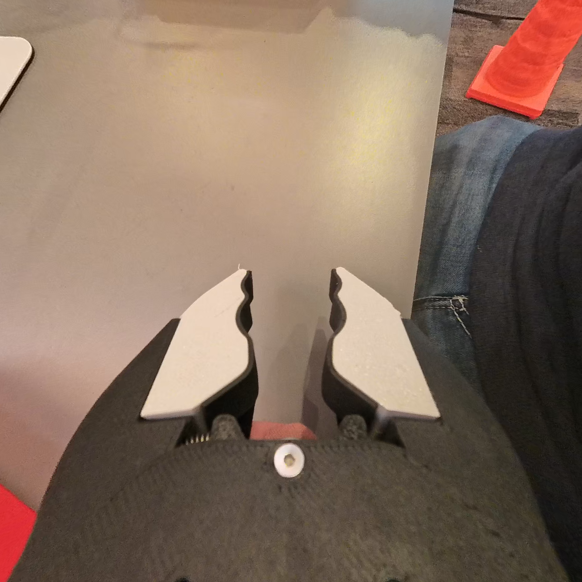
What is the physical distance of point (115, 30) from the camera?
262 millimetres

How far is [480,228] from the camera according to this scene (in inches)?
8.14

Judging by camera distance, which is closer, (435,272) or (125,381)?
(125,381)

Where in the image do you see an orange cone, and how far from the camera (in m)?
(529, 60), 0.911 m

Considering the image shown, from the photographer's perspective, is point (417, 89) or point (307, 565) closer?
point (307, 565)

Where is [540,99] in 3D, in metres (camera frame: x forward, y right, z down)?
(0.980, 1.003, -0.767)

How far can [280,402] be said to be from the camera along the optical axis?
153 mm

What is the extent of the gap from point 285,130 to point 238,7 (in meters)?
0.17

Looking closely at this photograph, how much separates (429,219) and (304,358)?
186mm

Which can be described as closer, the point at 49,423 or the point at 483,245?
the point at 49,423

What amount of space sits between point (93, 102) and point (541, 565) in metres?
0.38

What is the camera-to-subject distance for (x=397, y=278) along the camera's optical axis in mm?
168

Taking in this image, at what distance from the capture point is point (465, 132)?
260mm

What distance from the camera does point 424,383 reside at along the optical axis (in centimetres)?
6.8

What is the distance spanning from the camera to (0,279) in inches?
7.60

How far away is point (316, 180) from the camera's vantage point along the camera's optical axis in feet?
0.64

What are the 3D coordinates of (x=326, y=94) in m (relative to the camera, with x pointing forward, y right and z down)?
(0.216, 0.031, -0.174)

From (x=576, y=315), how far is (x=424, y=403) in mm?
133
